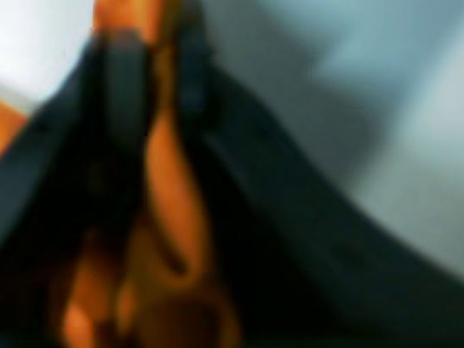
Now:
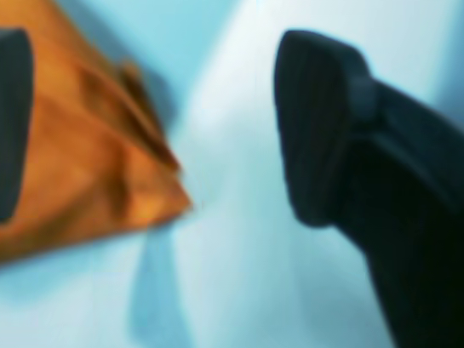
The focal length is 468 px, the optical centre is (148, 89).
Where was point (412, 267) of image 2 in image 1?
on the gripper
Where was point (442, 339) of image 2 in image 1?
on the gripper
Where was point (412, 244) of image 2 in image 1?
on the gripper
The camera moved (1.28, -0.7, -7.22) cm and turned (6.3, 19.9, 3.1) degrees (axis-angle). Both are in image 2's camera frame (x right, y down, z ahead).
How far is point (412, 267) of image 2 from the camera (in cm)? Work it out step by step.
In image 1: it moves with the camera, so can't triangulate
Estimated depth ≈ 6.4 cm
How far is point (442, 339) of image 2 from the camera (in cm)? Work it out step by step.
In image 1: it moves with the camera, so can't triangulate
Estimated depth ≈ 6.0 cm
